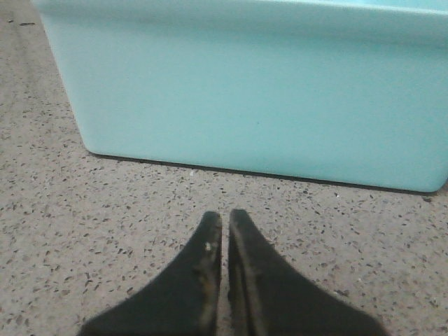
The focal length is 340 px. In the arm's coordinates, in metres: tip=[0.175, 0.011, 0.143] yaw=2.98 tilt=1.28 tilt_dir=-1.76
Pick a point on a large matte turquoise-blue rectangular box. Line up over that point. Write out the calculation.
Large matte turquoise-blue rectangular box: at (251, 90)
Going straight down, the gripper lands at: (211, 318)
Gap right in the image ≈ 0.013 m
Gap up in the image ≈ 0.088 m
Image right, in the arm's axes = (cos(yaw), sin(yaw)) = (cos(2.98), sin(2.98)) = (-0.987, 0.161)
Image up, in the arm's axes = (-sin(yaw), cos(yaw)) = (-0.161, -0.987)
Move = gap right * image right + gap up * image up = 0.013 * (-0.987, 0.161) + 0.088 * (-0.161, -0.987) = (-0.027, -0.085) m
Goal = tip + move = (0.175, 0.011) + (-0.027, -0.085) = (0.148, -0.074) m
Distance to move = sqrt((-0.027)^2 + (-0.085)^2) = 0.089 m
Lined up to begin with (within 0.02 m)? 0.089 >= 0.02, so no
